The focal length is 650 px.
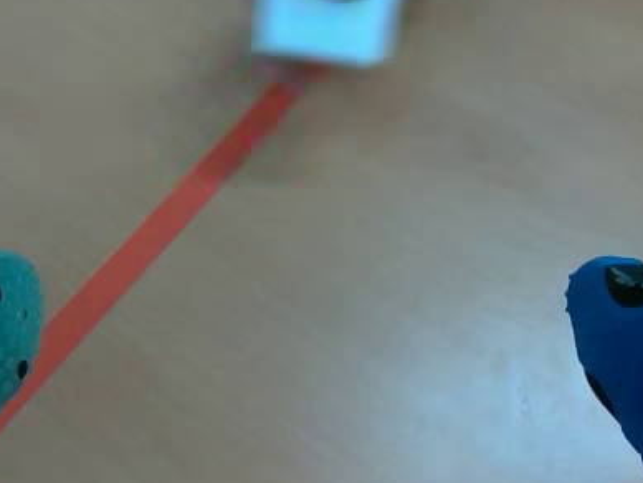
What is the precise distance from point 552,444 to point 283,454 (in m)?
0.14

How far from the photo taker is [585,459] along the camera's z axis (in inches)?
12.53

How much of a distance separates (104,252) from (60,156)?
0.234ft

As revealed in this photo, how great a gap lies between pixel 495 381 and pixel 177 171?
21.7cm

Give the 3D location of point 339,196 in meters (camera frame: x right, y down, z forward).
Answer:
(0.011, -0.027, 0.386)

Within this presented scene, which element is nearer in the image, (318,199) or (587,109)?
(318,199)

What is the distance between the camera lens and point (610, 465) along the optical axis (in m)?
0.32

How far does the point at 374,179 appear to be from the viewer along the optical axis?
1.289ft

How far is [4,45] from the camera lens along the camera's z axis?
427 mm

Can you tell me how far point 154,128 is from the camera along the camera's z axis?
0.40 meters

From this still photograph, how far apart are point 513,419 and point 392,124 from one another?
0.20 metres

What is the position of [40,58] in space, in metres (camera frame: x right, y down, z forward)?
(-0.177, -0.115, 0.424)

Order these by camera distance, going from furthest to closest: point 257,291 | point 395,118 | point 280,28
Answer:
point 395,118, point 257,291, point 280,28

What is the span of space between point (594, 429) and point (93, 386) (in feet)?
0.84

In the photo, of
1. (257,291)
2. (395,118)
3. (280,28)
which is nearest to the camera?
(280,28)

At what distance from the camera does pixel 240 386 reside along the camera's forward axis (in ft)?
1.08

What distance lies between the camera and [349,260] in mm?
366

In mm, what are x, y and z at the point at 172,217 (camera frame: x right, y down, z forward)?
(-83, -13, 373)

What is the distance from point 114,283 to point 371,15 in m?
0.19

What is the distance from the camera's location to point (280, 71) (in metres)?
0.43

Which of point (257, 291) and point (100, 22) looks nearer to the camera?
point (257, 291)

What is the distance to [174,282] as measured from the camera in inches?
13.94

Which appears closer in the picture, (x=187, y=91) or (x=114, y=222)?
(x=114, y=222)
